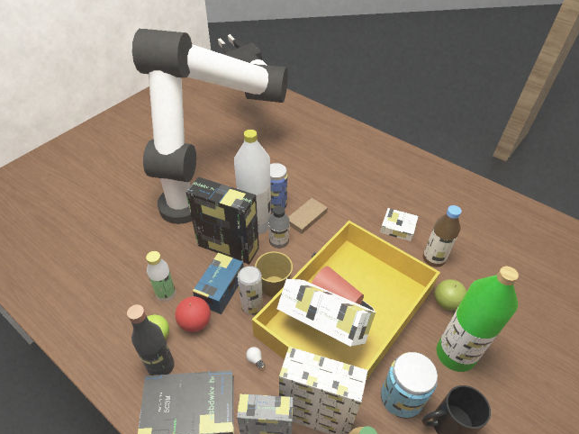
the bottle at x=255, y=176 observed depth:
1088 millimetres.
the jar at x=409, y=384 observed depth:
834 millimetres.
point x=131, y=88 observed depth:
1686 millimetres.
